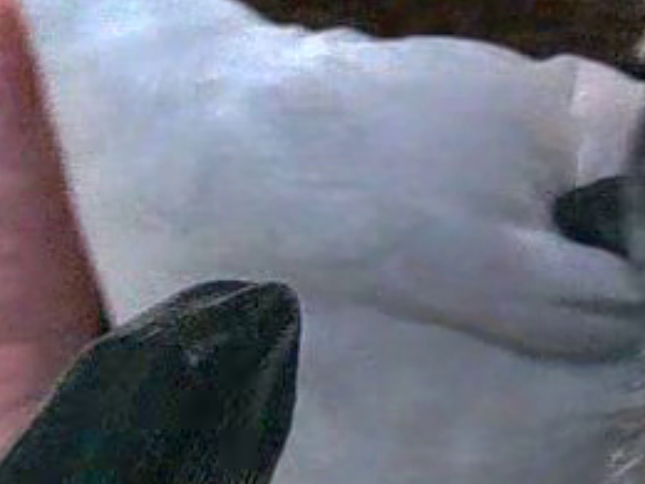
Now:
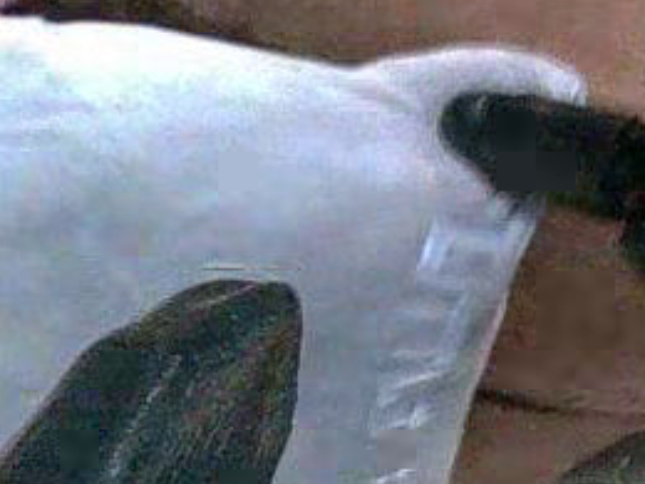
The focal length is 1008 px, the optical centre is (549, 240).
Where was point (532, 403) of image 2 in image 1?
out of view
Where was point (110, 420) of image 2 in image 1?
on the gripper
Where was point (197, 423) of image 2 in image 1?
on the gripper
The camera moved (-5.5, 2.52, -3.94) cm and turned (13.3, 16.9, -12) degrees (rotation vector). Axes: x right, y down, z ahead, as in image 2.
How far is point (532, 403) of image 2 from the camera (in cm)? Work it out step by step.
Match in image 1: out of view, so can't triangulate
Depth by eye: about 51.4 cm
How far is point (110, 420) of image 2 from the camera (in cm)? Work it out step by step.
Match in image 1: it moves with the camera, so can't triangulate
Depth by eye: about 6.9 cm
